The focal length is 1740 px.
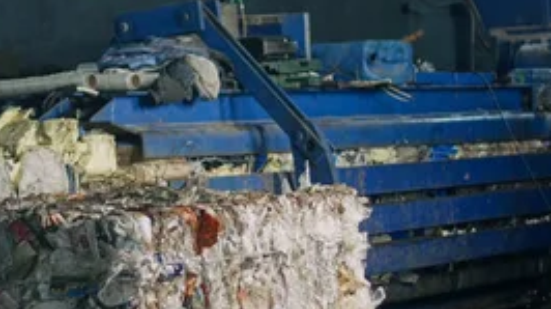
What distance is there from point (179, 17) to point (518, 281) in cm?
306

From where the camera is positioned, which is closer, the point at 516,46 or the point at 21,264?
the point at 21,264

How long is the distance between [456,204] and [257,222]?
4.98 metres

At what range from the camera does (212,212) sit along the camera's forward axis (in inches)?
203

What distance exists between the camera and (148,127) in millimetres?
8570

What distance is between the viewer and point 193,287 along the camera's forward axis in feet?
16.7

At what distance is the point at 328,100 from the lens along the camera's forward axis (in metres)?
9.64

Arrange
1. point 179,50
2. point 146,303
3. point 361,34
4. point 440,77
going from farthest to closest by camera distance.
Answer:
point 361,34
point 440,77
point 179,50
point 146,303

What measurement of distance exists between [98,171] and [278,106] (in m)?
1.15

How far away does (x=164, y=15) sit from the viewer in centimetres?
961

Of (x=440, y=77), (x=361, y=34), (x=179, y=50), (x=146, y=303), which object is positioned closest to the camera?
(x=146, y=303)

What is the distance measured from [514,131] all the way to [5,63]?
850 cm

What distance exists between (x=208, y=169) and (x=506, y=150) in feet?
9.75

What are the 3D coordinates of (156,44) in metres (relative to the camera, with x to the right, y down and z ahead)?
(-0.64, -0.59, 9.27)

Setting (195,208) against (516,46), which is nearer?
(195,208)

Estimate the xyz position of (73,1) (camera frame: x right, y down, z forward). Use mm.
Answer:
(-2244, -1706, 19187)

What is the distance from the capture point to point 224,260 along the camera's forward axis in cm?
522

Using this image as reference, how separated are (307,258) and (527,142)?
5.92 m

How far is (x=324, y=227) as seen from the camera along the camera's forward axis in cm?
572

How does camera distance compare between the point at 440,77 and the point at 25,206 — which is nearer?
the point at 25,206

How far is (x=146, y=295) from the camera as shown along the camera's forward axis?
4895 mm

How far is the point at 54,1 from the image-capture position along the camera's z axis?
19360 millimetres

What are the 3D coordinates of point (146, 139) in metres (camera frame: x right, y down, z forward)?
(-0.63, -0.07, 8.44)
